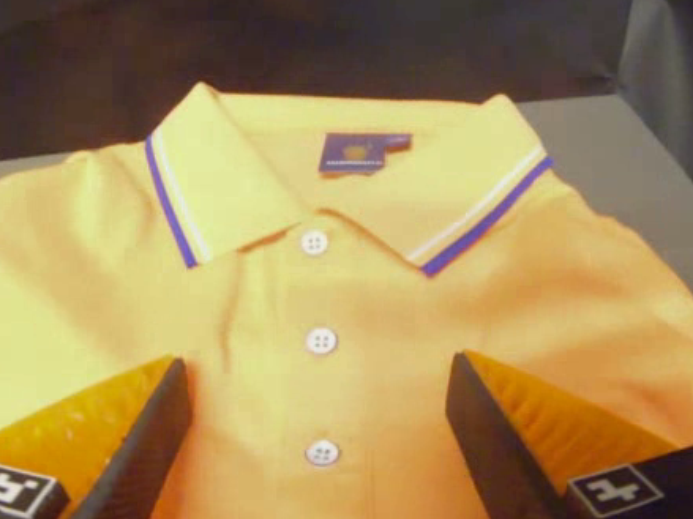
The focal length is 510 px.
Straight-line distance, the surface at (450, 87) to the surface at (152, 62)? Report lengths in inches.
Roughly 15.2 in
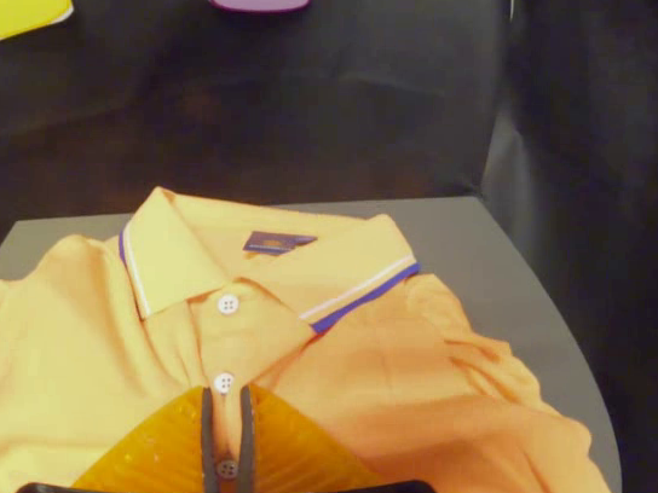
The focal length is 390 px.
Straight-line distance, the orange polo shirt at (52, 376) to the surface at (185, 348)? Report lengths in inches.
Roughly 2.4 in
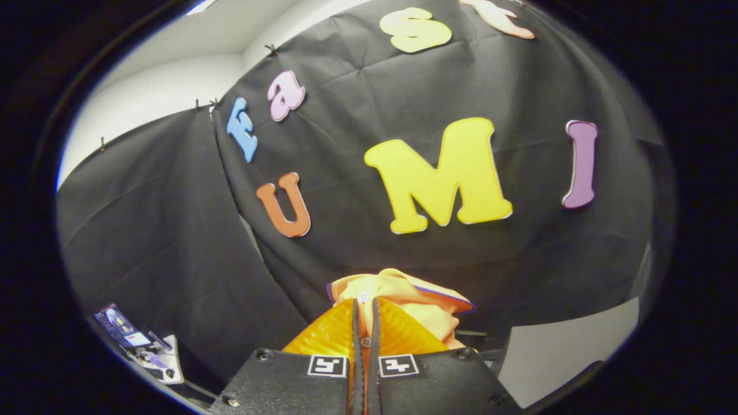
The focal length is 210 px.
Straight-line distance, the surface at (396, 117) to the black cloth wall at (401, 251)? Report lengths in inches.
Roughly 19.5 in
